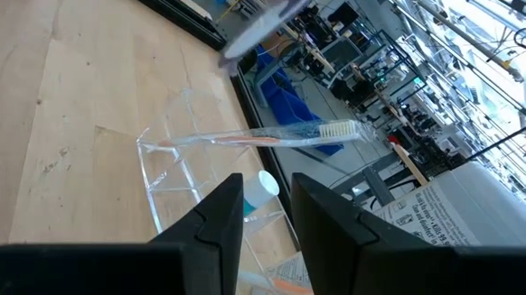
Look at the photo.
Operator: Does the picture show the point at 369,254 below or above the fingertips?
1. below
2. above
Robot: 1
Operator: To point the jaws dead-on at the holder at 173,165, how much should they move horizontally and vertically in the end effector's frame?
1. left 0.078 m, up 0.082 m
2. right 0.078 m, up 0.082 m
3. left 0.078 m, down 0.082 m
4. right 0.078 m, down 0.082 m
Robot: 3
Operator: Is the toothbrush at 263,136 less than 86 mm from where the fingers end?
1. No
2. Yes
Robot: 1
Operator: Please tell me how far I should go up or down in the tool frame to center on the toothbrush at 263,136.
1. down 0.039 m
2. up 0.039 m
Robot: 1
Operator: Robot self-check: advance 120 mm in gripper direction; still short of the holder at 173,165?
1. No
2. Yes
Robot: 2
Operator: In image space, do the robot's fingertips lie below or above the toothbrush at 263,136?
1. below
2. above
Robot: 1
